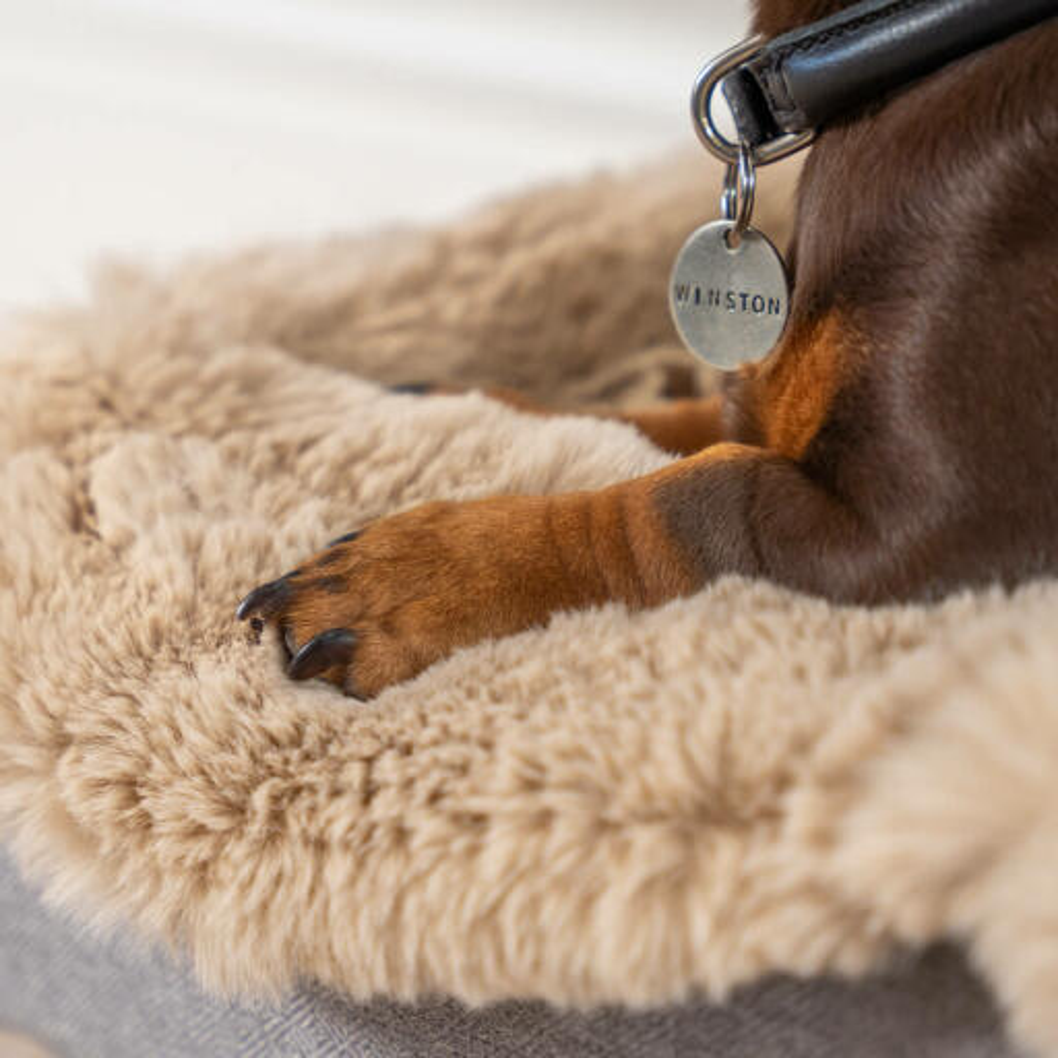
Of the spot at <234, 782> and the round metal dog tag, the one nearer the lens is the spot at <234, 782>.
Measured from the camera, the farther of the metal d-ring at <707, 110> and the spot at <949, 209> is the metal d-ring at <707, 110>.
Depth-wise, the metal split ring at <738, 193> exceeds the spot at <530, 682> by 4.7 centimeters.
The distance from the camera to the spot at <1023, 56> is 25.4 centimeters.
